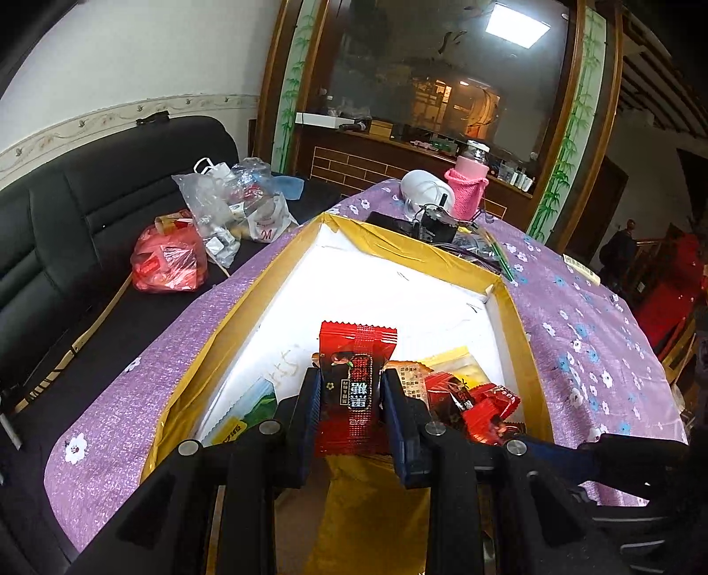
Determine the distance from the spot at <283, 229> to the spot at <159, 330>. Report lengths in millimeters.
That's roughly 566 mm.
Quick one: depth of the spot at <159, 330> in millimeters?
563 mm.
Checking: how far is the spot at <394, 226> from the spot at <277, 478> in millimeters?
Best guess: 396 mm.
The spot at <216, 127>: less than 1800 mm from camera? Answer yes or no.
Yes.
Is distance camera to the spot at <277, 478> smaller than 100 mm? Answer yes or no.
Yes.
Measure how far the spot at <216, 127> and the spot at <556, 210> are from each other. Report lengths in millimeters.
~1759 mm
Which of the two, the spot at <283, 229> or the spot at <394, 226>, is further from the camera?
The spot at <283, 229>, I'd say.
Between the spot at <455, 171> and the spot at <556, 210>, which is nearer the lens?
Going with the spot at <455, 171>.
